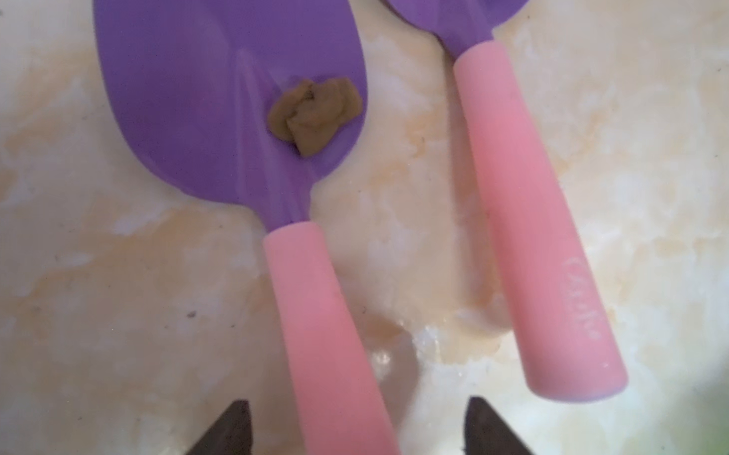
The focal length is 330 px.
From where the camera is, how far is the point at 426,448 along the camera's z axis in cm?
11.8

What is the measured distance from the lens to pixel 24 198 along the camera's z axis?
9.1 cm

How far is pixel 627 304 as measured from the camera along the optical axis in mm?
139

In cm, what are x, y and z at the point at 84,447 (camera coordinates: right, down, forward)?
(-8.0, 5.9, 9.4)

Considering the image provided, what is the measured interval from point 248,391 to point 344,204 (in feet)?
0.207

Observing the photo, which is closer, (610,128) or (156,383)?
(156,383)

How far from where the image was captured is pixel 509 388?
0.126 m

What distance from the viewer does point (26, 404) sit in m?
0.090

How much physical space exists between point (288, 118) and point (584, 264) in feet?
0.307

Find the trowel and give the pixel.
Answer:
(224, 61)

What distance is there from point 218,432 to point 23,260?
2.81 inches

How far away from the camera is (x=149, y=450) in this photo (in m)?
0.098

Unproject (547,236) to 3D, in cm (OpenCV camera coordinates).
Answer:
(5.1, 0.2, 9.6)

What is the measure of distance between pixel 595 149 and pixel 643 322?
7.0 cm

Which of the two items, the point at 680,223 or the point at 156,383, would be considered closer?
the point at 156,383

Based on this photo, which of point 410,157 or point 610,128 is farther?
point 610,128

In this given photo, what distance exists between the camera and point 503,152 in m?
0.103

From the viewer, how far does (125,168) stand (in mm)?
97
